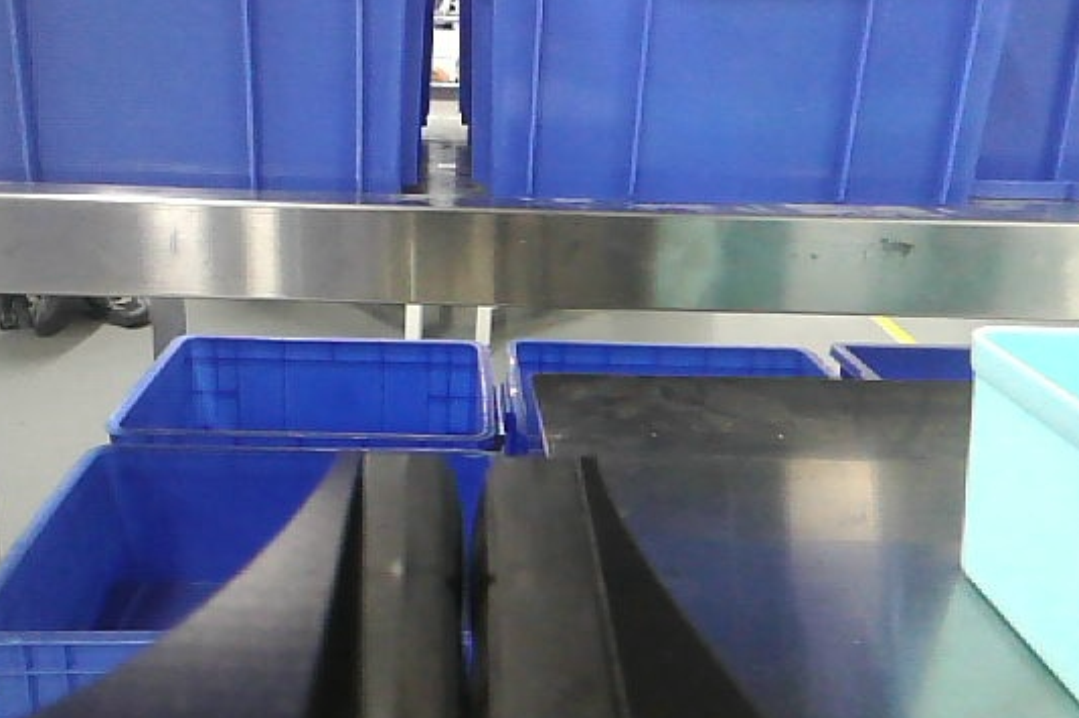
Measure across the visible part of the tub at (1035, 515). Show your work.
Physical span ≈ 12.7 cm
Opposite edges: (1035, 328), (1035, 654)
Span in pixels = 654 - 328 = 326 px
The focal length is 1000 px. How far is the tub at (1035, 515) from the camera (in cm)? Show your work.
Distance = focal length × physical span / span in pixels = 1000 × 12.7 / 326 = 39.0 cm
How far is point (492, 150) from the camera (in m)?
0.642
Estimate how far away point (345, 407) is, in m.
1.290
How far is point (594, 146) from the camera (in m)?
0.641
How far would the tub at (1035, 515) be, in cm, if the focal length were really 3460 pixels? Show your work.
Distance = focal length × physical span / span in pixels = 3460 × 12.7 / 326 = 134.8 cm
